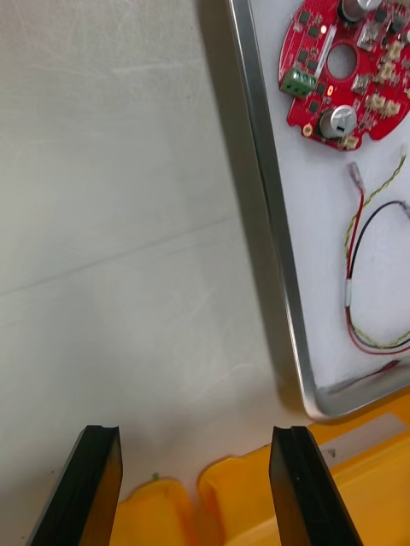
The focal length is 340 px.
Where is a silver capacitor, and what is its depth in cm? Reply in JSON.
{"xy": [341, 122], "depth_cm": 19.1}
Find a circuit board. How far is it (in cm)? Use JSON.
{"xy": [379, 90], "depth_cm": 20.2}
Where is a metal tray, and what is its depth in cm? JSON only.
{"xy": [337, 401], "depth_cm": 28.2}
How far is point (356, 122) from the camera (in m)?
0.207
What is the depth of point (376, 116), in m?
0.207
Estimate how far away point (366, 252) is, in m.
0.258
